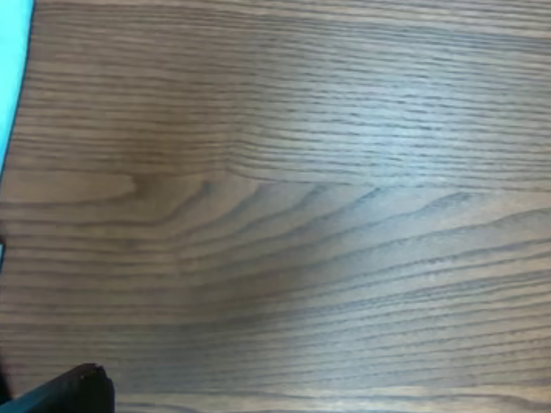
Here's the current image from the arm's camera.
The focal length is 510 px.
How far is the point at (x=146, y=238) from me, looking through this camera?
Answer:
Roughly 28.8 centimetres.
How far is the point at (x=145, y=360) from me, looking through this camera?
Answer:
Roughly 29.5 centimetres.
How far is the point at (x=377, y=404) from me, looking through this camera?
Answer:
Roughly 29.4 centimetres.
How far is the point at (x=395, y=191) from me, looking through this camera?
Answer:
Roughly 28.2 centimetres.
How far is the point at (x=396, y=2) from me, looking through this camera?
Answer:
Roughly 27.3 centimetres.
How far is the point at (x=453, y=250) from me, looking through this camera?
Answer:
Roughly 28.5 centimetres.
